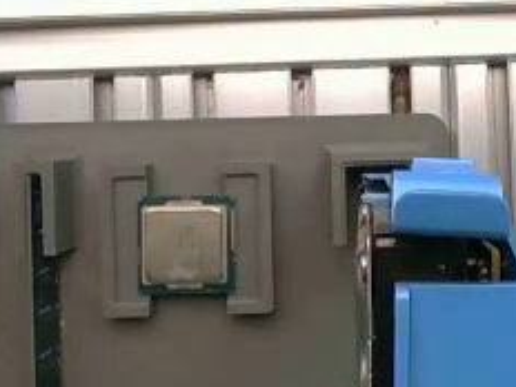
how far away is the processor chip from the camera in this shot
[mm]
334 millimeters
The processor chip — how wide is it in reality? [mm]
35 millimeters
